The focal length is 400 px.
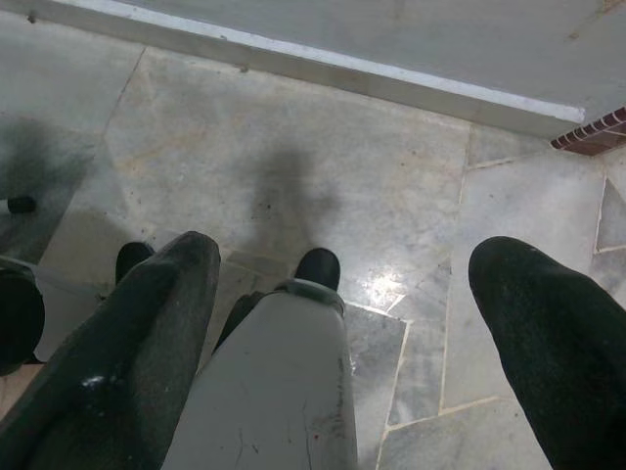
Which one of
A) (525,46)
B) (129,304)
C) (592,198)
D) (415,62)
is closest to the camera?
(129,304)

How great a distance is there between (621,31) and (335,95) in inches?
14.41

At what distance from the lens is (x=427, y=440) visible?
60.8 cm

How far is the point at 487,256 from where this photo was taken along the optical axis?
3.74 inches

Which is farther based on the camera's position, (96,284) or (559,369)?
(96,284)

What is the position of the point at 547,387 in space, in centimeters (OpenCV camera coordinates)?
(4.3, 2.9, 7.1)

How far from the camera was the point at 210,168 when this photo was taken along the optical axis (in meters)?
0.646

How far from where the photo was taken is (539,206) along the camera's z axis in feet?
2.009

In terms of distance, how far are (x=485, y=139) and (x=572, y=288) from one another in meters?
0.612

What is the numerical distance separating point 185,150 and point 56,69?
26.9cm

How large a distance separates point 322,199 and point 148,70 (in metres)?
0.363

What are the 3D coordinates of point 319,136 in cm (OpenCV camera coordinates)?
(1.1, -15.0, 63.5)

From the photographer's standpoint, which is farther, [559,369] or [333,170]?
[333,170]

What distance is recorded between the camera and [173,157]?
65.0 cm

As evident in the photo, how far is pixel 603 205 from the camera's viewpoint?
0.608 m

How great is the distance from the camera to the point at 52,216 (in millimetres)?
665

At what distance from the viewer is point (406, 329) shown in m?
0.618

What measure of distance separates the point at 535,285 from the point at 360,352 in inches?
22.79

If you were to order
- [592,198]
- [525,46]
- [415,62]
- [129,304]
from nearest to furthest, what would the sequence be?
[129,304] < [525,46] < [415,62] < [592,198]

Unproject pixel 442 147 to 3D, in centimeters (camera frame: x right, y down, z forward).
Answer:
(20.6, -13.0, 62.2)

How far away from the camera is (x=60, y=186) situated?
66.4cm

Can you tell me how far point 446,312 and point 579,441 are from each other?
1.909 ft
